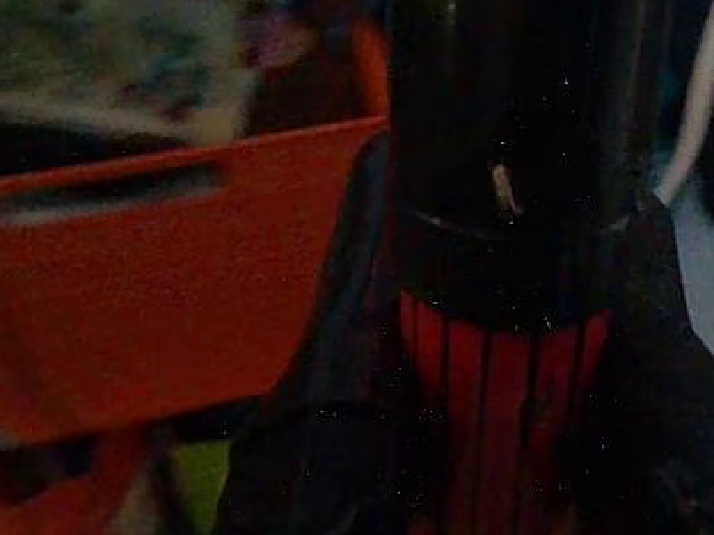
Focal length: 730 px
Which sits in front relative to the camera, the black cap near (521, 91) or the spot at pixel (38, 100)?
The black cap near (521, 91) is closer.

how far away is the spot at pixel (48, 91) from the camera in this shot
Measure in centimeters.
It's roughly 37.9 centimeters from the lens.

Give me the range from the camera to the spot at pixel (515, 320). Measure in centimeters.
That's 6.1 centimeters.

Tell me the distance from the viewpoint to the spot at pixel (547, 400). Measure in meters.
Approximately 0.066 meters.

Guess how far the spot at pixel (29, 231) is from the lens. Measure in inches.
It's about 13.3 inches away.

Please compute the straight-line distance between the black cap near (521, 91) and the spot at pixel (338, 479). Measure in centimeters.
My estimate is 3.4 centimeters.

